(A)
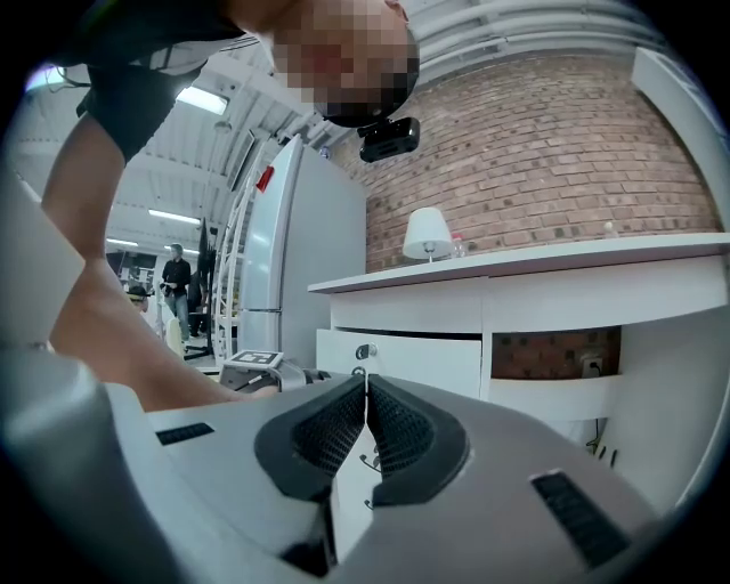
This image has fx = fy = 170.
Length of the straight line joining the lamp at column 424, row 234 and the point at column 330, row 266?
42.7 centimetres.
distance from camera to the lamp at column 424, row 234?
59.8 centimetres.
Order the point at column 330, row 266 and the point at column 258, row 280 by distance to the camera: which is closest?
The point at column 258, row 280.
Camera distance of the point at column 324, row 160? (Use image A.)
76.2 centimetres.
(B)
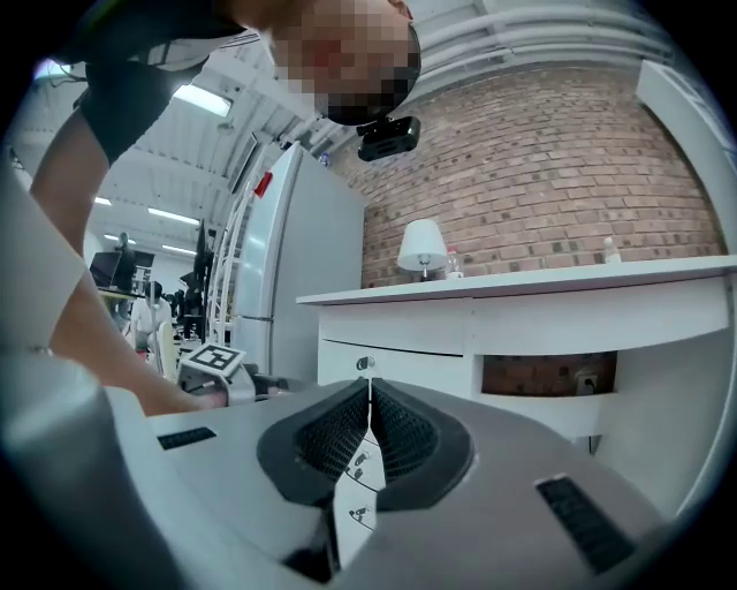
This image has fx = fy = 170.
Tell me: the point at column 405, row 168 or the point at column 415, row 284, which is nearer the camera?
The point at column 415, row 284.
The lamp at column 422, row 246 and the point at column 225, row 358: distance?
62.5 centimetres.
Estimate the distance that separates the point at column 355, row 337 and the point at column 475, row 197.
84.4 centimetres.
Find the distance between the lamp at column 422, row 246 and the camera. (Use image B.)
60.8 centimetres.
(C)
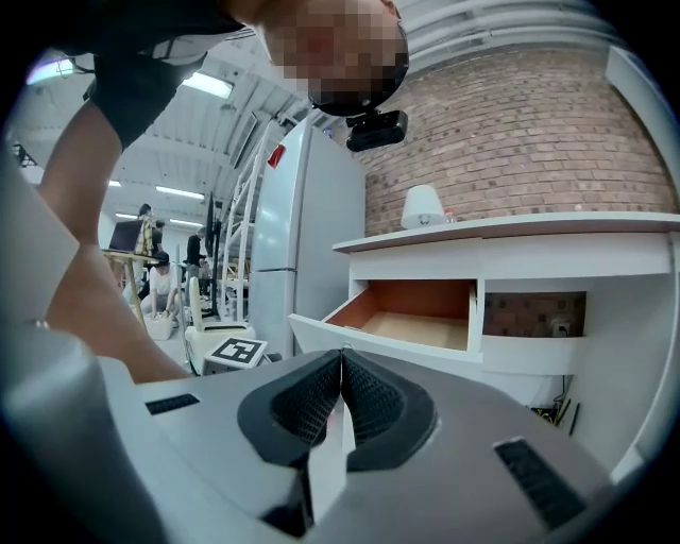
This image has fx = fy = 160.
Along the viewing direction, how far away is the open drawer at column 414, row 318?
41.7 centimetres.
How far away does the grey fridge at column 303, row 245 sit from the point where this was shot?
66.3 centimetres.
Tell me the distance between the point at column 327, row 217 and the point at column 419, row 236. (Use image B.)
46.4 centimetres.
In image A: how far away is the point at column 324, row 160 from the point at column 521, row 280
99.2 centimetres.
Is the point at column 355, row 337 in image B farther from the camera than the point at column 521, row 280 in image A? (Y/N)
Y.
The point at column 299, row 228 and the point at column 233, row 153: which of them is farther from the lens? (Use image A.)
The point at column 233, row 153.
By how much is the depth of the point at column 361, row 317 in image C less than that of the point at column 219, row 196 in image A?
185.6 centimetres.
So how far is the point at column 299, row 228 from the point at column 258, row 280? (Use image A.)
26.4 centimetres.
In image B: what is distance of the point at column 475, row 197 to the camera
69.8 centimetres.
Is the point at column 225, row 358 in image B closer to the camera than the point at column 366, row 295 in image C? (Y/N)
Y.
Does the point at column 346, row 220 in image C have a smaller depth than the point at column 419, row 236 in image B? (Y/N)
N.
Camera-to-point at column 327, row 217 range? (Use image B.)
79.8 centimetres.
